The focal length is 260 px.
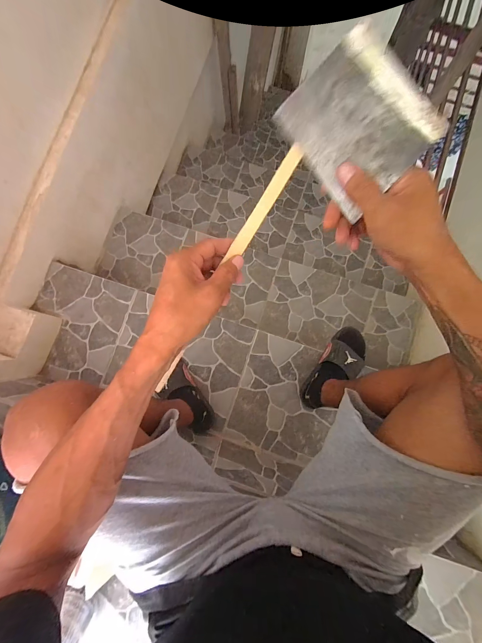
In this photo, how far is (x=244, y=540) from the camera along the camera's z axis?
0.356m

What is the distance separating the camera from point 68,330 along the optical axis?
0.768 m

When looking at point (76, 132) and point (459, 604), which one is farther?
point (76, 132)

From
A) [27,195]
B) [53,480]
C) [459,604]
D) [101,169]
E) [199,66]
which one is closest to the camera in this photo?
[53,480]

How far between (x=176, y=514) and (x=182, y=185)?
130.8cm

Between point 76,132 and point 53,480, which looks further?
point 76,132

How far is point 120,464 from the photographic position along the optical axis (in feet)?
0.834

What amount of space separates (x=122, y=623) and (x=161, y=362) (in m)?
0.590

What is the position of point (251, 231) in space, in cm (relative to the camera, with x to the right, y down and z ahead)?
(1.1, -9.8, 28.0)

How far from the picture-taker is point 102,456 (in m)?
0.236

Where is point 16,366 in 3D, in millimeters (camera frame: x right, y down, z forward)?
(-589, 119, 670)

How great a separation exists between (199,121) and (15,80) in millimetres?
1046

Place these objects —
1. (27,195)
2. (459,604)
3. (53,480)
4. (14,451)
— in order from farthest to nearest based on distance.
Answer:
(27,195) > (459,604) > (14,451) > (53,480)

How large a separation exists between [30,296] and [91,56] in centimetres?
71.5

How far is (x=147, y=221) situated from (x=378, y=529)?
1101 millimetres

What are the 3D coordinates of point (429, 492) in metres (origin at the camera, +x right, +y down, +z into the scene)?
(0.216, 0.195, 0.292)

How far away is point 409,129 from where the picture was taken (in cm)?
21.6

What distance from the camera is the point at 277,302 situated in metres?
0.984

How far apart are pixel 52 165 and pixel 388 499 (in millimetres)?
1068

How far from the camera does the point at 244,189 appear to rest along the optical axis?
1.414 m

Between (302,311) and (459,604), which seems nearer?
(459,604)

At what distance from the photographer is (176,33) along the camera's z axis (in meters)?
1.019

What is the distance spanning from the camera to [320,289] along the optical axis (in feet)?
3.169
